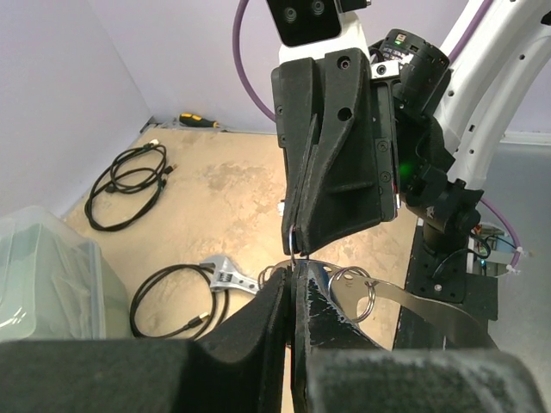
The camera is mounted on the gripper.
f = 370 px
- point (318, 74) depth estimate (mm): 216
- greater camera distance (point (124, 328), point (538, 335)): point (124, 328)
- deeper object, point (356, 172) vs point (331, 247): point (331, 247)
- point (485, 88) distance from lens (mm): 345
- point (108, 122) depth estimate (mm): 938
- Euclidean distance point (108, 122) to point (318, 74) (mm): 846
